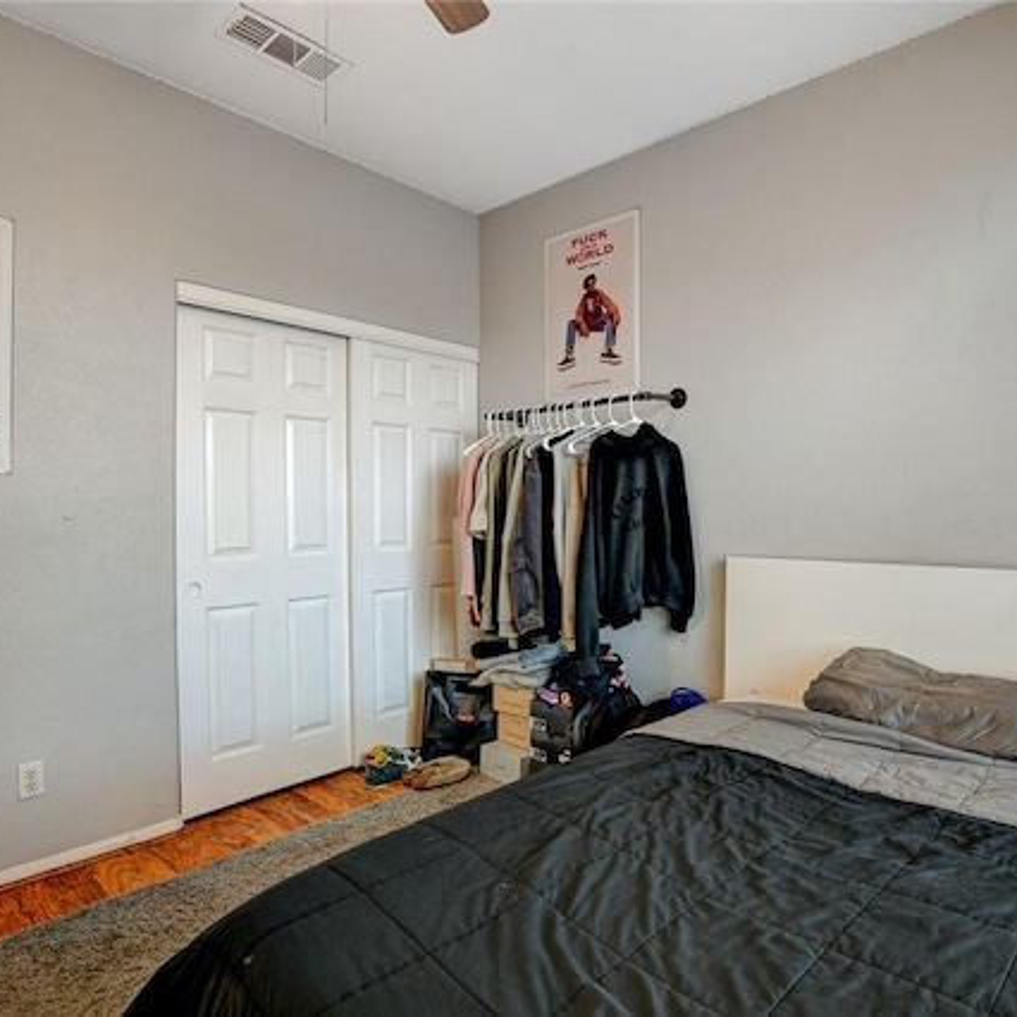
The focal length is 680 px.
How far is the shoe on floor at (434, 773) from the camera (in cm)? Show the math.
Opposite edges: (405, 781), (471, 764)
Physical span ≈ 29.8 cm
Span in the image = √((471 - 405)² + (781 - 764)²) = 68 px
Distance = focal length × physical span / span in the image = 680 × 29.8 / 68 = 298.0 cm
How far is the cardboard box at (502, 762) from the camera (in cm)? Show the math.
Opposite edges: (479, 763), (530, 763)
Physical span ≈ 22.6 cm
Span in the image = 530 - 479 = 51 px
Distance = focal length × physical span / span in the image = 680 × 22.6 / 51 = 301.3 cm
